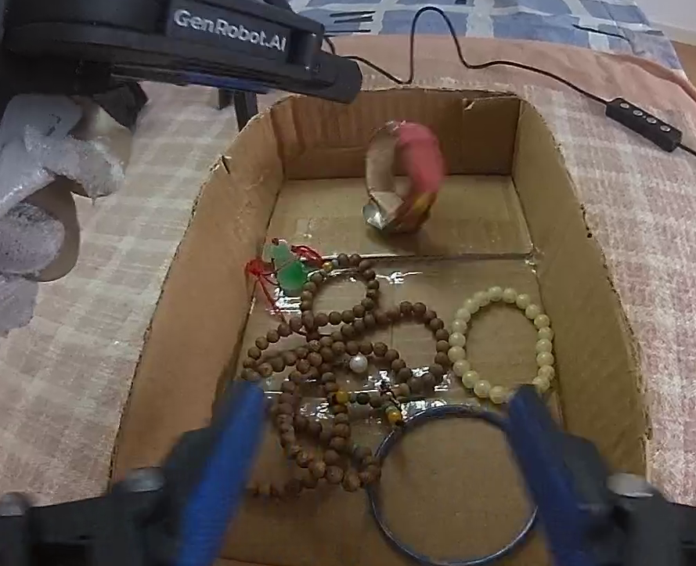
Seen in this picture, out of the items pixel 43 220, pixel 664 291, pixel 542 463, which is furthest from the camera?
pixel 664 291

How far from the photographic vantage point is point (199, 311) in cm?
21.0

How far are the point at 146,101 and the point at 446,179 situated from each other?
0.340 m

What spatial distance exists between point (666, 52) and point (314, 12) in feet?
1.624

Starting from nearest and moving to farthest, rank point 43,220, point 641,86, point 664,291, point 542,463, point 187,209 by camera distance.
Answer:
point 542,463
point 43,220
point 664,291
point 187,209
point 641,86

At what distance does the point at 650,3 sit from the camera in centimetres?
113.3

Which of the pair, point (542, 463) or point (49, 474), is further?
point (49, 474)

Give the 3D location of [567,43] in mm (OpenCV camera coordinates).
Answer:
(255, -281, 472)

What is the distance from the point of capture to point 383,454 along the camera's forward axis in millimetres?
189

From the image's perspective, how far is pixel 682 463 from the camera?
16.7cm

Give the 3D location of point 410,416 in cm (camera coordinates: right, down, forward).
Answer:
(2.6, 5.7, 20.0)

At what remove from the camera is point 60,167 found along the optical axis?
11.1 centimetres

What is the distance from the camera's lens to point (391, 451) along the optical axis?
19.1 centimetres

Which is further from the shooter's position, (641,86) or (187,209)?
(641,86)

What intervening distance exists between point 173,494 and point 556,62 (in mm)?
484

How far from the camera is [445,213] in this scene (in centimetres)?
28.0

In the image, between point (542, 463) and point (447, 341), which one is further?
point (447, 341)

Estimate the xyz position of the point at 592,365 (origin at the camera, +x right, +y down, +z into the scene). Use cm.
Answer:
(9.5, 3.4, 17.0)

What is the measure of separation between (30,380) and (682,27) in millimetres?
1817

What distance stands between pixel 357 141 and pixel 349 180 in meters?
0.027

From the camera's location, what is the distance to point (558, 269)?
0.704 ft

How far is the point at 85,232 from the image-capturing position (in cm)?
32.8

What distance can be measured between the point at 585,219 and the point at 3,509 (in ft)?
0.711
